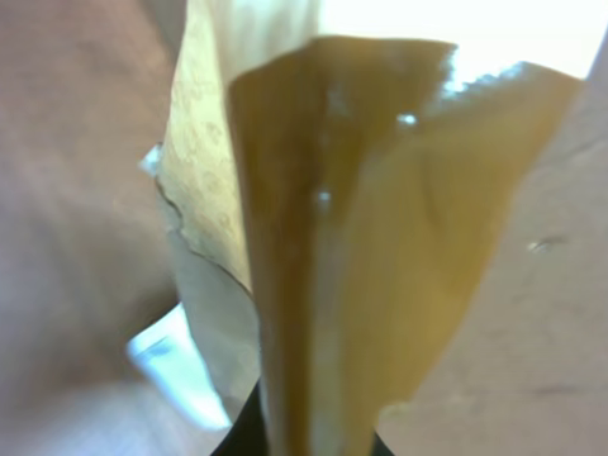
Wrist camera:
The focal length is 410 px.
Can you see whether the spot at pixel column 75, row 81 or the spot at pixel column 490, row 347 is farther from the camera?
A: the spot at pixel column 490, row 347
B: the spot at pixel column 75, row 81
B

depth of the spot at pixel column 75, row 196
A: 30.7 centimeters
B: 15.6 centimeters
A

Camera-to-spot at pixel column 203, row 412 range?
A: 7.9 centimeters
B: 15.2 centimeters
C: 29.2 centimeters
C

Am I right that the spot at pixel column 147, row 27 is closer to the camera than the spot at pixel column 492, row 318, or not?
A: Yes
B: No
B

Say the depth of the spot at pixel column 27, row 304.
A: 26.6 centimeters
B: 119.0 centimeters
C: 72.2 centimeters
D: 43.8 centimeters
A

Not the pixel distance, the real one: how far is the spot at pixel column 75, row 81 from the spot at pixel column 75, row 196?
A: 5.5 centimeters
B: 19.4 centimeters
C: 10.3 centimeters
C

